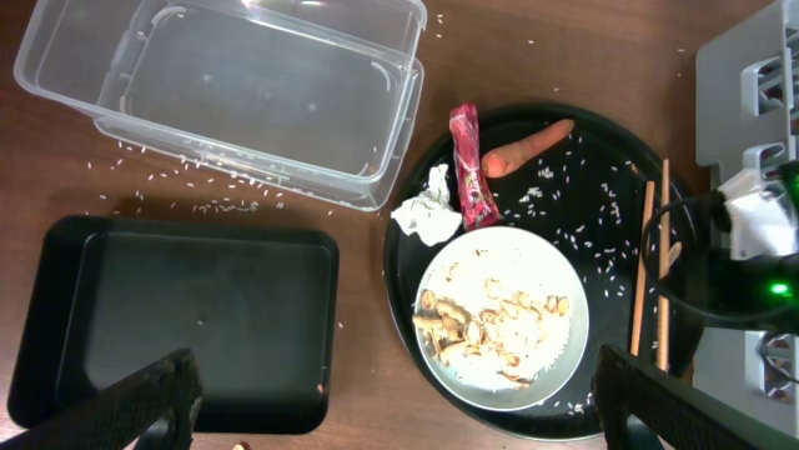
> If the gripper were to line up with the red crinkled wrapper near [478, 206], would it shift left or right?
Pretty sure it's right.
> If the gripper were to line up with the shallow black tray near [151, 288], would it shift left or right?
Pretty sure it's left.
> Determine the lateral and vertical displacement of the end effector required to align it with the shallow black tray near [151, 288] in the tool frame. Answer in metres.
The in-plane displacement from the gripper axis to the shallow black tray near [151, 288] amounts to 0.250 metres to the left and 0.163 metres down.
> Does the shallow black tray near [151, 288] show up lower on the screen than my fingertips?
No.
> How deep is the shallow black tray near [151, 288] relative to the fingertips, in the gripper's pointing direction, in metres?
About 0.264 metres along the axis.
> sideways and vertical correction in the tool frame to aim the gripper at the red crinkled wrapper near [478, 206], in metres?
Shift 0.084 metres to the right and 0.102 metres down.
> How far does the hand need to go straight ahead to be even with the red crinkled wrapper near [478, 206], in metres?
0.330 metres from the fingertips.
